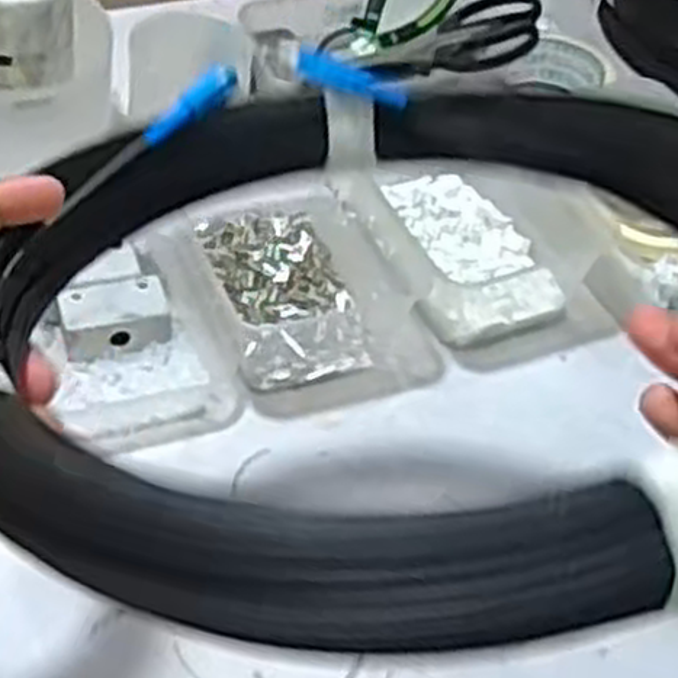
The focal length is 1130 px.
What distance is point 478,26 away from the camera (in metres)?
0.77

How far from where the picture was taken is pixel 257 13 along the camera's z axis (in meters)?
0.82

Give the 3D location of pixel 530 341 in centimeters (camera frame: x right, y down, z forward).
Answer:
(11.6, 0.2, 70.2)

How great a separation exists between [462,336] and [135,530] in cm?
44.7

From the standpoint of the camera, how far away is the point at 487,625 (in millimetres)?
265

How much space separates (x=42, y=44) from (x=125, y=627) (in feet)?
1.17

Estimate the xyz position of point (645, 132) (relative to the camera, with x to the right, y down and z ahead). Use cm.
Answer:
(11.0, -7.4, 41.8)

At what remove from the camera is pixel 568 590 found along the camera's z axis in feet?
0.85

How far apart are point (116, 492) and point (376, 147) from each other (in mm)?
239

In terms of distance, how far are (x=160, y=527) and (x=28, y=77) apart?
0.49m

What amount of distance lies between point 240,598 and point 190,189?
0.22 meters

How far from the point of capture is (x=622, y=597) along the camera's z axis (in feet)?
0.83

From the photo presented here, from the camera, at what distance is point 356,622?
0.896ft

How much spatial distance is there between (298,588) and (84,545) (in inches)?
2.07

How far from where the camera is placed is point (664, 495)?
249 millimetres

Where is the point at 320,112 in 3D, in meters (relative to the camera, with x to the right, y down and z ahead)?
(-0.008, -0.091, 0.457)

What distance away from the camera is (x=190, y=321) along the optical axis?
26.95 inches

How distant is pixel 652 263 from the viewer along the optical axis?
0.68 metres
